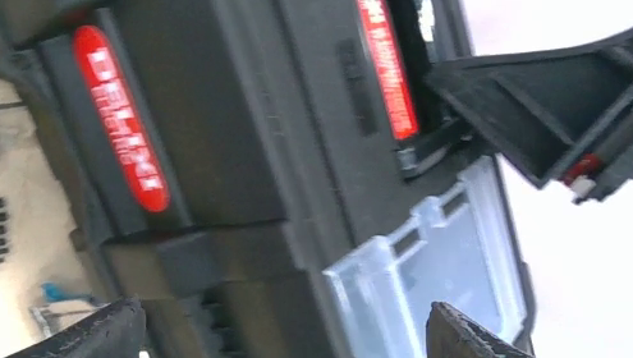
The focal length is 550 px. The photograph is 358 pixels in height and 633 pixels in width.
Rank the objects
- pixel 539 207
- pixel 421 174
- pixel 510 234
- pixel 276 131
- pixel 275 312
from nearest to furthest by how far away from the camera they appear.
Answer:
1. pixel 276 131
2. pixel 275 312
3. pixel 421 174
4. pixel 510 234
5. pixel 539 207

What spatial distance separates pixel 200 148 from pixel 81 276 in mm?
193

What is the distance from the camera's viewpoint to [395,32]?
258 millimetres

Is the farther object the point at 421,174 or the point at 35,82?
the point at 421,174

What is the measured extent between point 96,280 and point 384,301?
130 mm

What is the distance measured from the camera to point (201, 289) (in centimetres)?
22.2

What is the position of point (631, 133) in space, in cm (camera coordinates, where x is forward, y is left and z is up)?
(23.3, -13.2, 1.9)

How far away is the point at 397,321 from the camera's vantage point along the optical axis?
0.755 ft

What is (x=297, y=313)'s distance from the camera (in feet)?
0.683

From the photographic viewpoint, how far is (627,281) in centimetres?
63.9

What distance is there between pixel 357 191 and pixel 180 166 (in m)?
0.070

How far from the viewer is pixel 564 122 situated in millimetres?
250

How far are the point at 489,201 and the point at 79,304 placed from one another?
259 mm

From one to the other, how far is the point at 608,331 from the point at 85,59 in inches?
26.95

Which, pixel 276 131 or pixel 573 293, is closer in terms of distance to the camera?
pixel 276 131

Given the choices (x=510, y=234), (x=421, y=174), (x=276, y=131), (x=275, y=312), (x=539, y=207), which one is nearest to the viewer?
(x=276, y=131)

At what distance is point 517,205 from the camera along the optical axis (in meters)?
0.697

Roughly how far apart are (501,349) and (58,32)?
197 mm

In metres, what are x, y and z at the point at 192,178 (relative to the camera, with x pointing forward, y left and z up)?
(0.215, 0.050, 0.000)

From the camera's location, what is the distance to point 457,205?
27.3 centimetres

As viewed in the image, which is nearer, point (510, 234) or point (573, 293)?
point (510, 234)

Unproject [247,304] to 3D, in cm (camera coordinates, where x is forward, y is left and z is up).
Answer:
(22.2, 2.9, -5.2)

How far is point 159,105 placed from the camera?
0.696 feet
